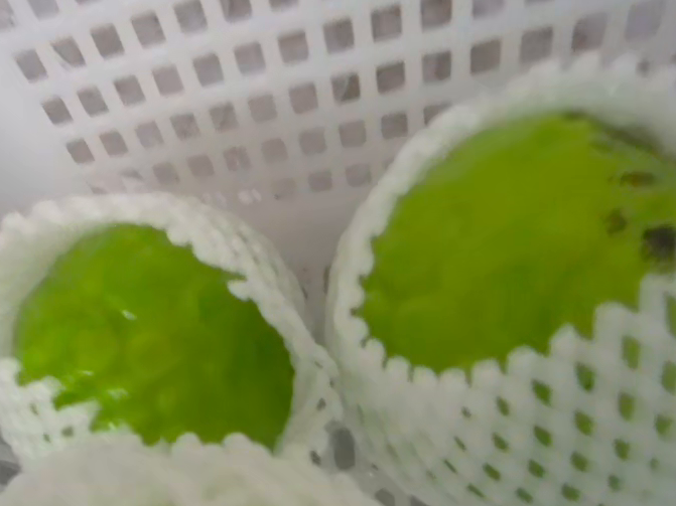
**Question:** Tell me which of point (543, 224) and point (27, 174) sits nearer to the lens.
**Answer:** point (543, 224)

**Question:** Tell me which of point (276, 404) and point (438, 407) sits nearer to the lens.
**Answer:** point (438, 407)

**Question:** Tell me which of point (103, 342) and point (63, 64) sits nearer to the lens.
**Answer:** point (103, 342)

**Question:** How far away does point (263, 337) sit from the point where this was shot? Give it in cm.
**Answer:** 14.7

**Question:** Calculate the distance from point (276, 404) to point (27, 174). Give it in cm.
**Answer:** 9.6

